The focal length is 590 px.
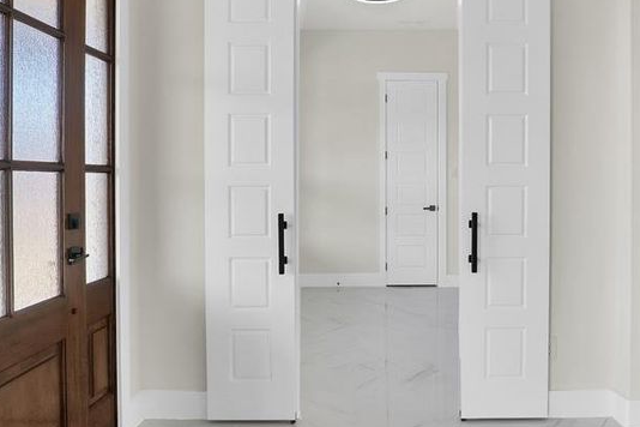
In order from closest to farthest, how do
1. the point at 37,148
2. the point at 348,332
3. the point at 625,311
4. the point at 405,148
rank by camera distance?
the point at 37,148 < the point at 625,311 < the point at 348,332 < the point at 405,148

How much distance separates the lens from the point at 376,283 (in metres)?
6.83

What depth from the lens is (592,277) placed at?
2972mm

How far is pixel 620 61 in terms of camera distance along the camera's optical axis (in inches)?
112

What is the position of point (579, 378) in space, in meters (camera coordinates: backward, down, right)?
(-2.99, 0.86, 1.35)

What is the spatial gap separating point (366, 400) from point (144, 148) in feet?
5.95

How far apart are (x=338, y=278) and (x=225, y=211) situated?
3.97m

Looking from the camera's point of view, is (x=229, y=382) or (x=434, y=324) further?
(x=434, y=324)

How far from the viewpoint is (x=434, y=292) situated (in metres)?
6.47

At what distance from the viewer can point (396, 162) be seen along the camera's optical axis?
22.1ft

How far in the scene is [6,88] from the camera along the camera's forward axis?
2.08 m

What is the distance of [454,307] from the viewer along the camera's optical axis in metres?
5.69

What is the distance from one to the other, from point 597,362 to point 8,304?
2.68 meters

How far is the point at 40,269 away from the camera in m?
2.31

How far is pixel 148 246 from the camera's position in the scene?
313 centimetres

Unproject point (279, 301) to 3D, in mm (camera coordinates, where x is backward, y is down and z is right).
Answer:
(-3031, 442, -194)

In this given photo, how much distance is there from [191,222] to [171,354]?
27.0 inches

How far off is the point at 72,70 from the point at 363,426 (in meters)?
2.11

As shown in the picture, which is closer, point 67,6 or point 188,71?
point 67,6

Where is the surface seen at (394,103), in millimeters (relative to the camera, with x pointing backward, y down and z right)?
(-6691, -1258, 868)

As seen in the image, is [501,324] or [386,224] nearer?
[501,324]

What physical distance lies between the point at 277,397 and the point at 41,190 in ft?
4.95

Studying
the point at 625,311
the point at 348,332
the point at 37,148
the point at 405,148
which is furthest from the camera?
the point at 405,148
